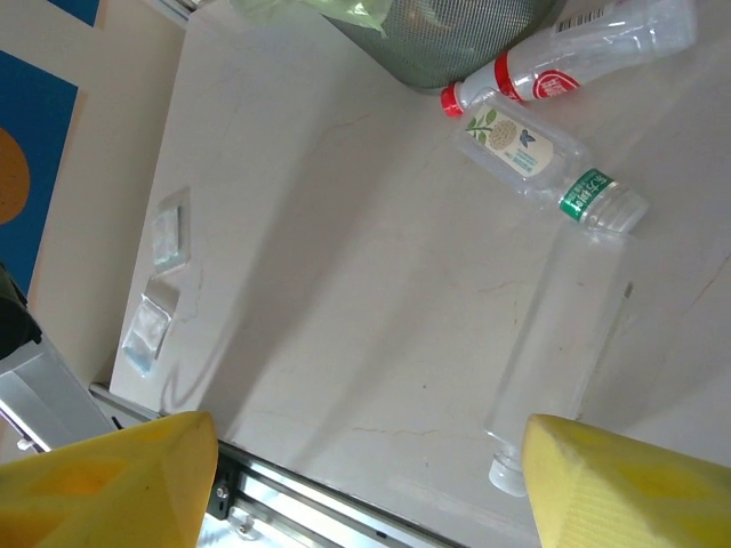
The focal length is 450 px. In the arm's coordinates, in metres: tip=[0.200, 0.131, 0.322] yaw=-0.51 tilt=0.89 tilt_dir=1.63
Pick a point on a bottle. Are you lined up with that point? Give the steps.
Bottle: at (628, 33)
Going straight down, the gripper lands at: (591, 399)
Offset right in the image ≈ 0.061 m
Offset up in the image ≈ 0.261 m
Image right, in the arm's axes = (cos(yaw), sin(yaw)) = (cos(-0.51), sin(-0.51)) = (0.873, -0.488)
Image up, in the arm's axes = (-sin(yaw), cos(yaw)) = (0.488, 0.873)
Move = offset right * image right + offset up * image up = 0.061 * (0.873, -0.488) + 0.261 * (0.488, 0.873) = (0.181, 0.198) m
New position = tip + move = (0.200, 0.131) + (0.181, 0.198) = (0.381, 0.329) m
Length of the move = sqrt(0.181^2 + 0.198^2) = 0.268 m
Lined up (within 0.02 m)? 0.268 >= 0.02, so no
